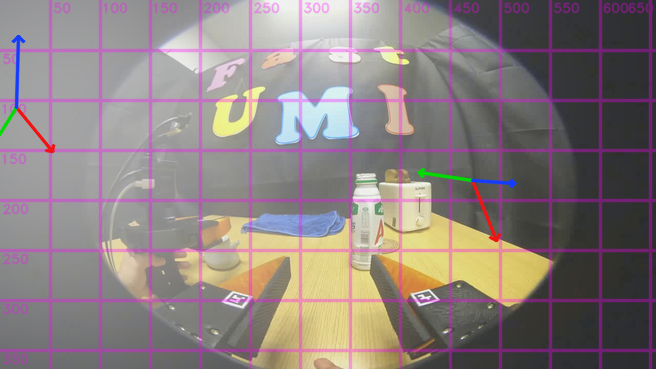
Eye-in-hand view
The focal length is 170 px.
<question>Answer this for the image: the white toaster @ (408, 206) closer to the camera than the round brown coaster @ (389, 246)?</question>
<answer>no</answer>
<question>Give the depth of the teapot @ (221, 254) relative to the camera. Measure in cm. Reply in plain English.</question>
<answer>It's 24.4 centimetres away.</answer>
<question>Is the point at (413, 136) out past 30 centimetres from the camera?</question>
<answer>yes</answer>
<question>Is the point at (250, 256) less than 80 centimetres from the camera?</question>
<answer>yes</answer>
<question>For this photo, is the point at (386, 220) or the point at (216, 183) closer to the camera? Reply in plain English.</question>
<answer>The point at (386, 220) is in front.</answer>
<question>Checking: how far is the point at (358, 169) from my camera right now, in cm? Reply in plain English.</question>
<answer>The point at (358, 169) sits about 66.5 centimetres away.</answer>
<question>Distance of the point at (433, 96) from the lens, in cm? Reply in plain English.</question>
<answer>The camera is 61.0 centimetres from the point at (433, 96).</answer>
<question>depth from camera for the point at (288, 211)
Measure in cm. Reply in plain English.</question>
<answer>It's about 69.3 centimetres away.</answer>
